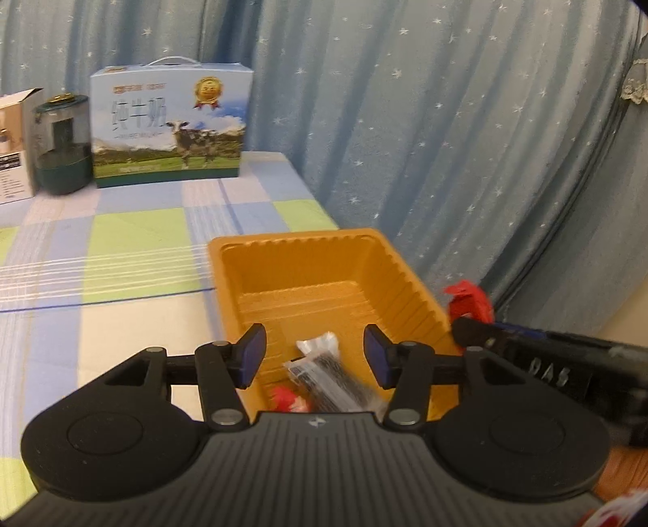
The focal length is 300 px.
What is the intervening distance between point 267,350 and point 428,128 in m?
0.736

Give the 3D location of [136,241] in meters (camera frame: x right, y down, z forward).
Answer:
(-0.241, -0.022, 0.354)

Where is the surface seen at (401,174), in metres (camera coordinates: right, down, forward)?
(0.243, -0.238, 0.823)

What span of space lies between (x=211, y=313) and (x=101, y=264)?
0.161 m

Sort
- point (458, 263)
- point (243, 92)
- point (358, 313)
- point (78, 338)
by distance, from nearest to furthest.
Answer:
1. point (78, 338)
2. point (358, 313)
3. point (243, 92)
4. point (458, 263)

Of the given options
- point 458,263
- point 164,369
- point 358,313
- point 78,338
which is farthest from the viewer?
point 458,263

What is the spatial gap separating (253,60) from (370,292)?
1.755 feet

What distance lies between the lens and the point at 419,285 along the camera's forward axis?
1.053 ft

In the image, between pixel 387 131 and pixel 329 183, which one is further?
pixel 329 183

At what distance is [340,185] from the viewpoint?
0.818 metres

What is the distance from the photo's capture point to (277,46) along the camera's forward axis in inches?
21.17

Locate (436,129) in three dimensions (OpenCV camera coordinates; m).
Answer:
(0.341, -0.362, 0.761)

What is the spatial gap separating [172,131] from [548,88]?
992 millimetres

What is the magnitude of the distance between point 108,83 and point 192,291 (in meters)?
0.353

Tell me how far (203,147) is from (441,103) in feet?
2.067

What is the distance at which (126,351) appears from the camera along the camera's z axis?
242mm

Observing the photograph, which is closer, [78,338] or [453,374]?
[453,374]

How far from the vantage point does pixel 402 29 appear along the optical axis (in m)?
0.537

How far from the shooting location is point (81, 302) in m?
0.260

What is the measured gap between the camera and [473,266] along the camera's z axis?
3.207 feet

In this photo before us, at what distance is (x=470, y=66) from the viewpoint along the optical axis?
62.4 cm

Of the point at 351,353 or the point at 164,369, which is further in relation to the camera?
the point at 351,353

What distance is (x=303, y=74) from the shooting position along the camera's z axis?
0.610 meters
